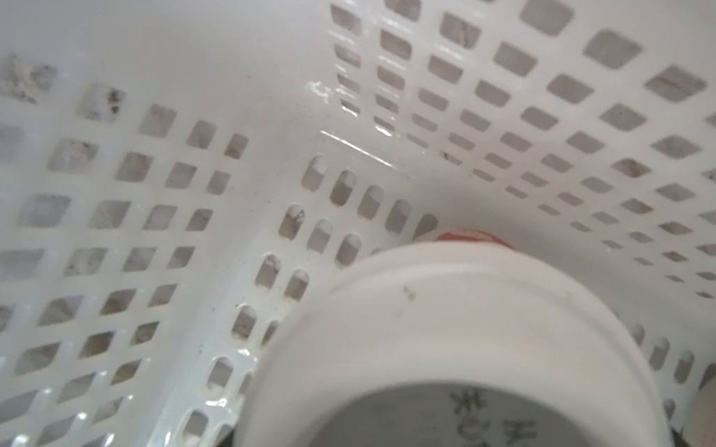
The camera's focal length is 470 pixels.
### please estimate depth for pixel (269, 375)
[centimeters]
Somewhere near 7.5 cm.

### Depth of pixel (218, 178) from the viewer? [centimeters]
13.7 cm from the camera.

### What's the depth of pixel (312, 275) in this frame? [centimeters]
15.3 cm.

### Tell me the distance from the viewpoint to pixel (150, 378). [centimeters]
Close to 15.3 cm.

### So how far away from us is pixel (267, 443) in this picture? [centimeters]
It's roughly 7.2 cm from the lens.

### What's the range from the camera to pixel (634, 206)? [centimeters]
Its depth is about 10.1 cm.

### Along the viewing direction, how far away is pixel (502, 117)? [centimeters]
The camera is 9.3 cm from pixel (502, 117).

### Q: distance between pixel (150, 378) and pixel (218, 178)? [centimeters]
5.8 cm

